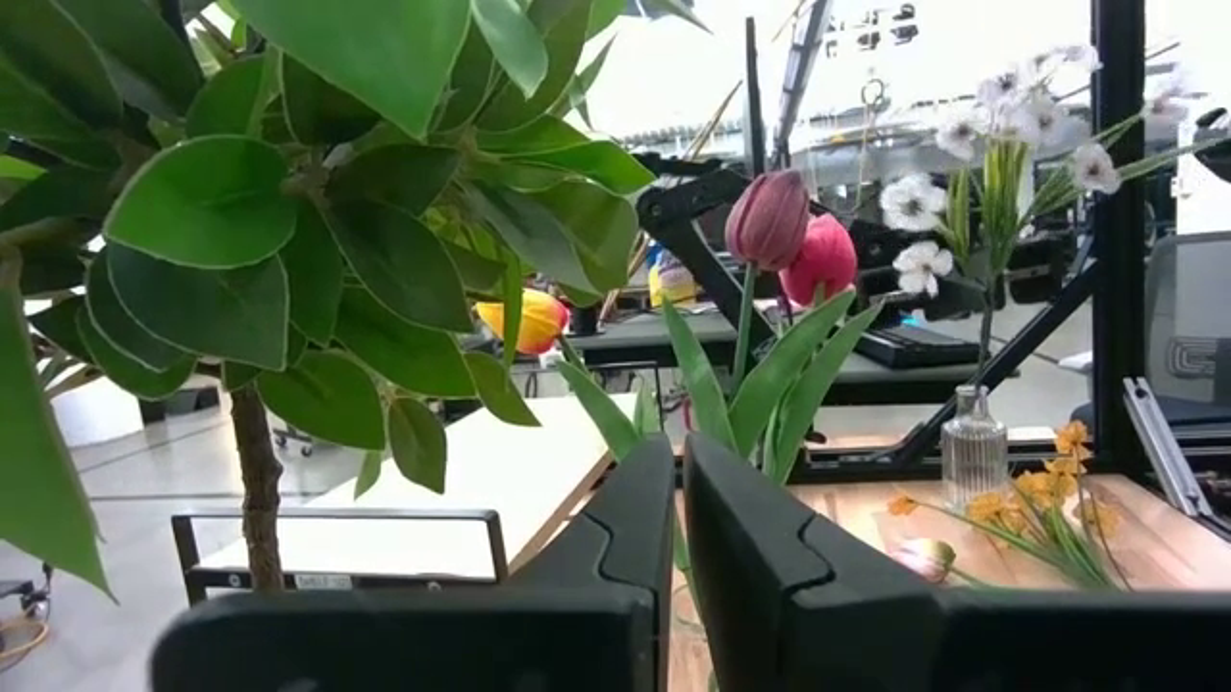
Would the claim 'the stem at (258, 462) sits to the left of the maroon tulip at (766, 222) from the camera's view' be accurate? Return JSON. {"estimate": "yes"}
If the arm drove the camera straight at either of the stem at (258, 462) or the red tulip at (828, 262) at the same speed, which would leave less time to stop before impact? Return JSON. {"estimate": "the stem"}
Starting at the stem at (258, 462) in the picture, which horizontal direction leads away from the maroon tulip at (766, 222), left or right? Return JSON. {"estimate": "left"}
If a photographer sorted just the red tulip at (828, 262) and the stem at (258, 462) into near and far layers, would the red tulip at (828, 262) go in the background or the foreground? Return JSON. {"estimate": "the background"}
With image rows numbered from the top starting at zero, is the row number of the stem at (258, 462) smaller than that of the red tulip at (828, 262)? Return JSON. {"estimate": "no"}
